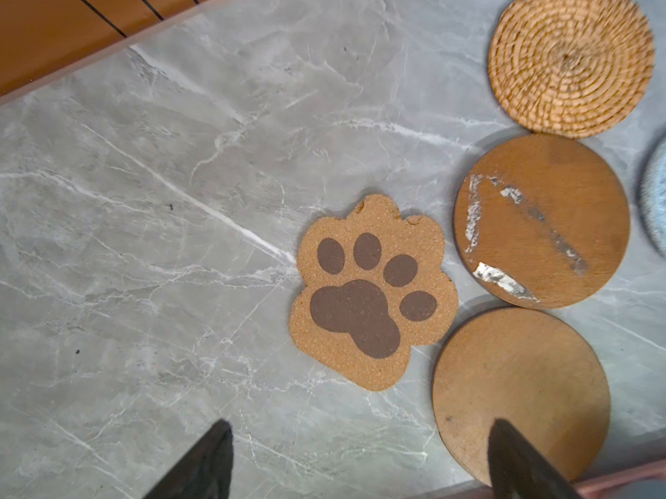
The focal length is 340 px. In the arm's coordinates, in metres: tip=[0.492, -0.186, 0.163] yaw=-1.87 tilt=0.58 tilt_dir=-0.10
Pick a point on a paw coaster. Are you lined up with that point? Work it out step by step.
Paw coaster: at (374, 293)
Where the gripper would land: (383, 349)
Offset right in the picture ≈ -0.006 m
Offset up in the picture ≈ 0.037 m
Picture right, in the arm's axes = (cos(yaw), sin(yaw)) = (cos(-1.87), sin(-1.87)) = (-0.295, -0.956)
Picture up, in the arm's axes = (-sin(yaw), cos(yaw)) = (0.956, -0.295)
Move = offset right · picture right + offset up · picture up = -0.006 · (-0.295, -0.956) + 0.037 · (0.956, -0.295) = (0.037, -0.005) m
New position = tip + move = (0.492, -0.186) + (0.037, -0.005) = (0.529, -0.191) m
Length of the move = √(0.037² + (-0.005)²) = 0.037 m
Lined up (within 0.02 m)? 0.037 ≥ 0.02, so no
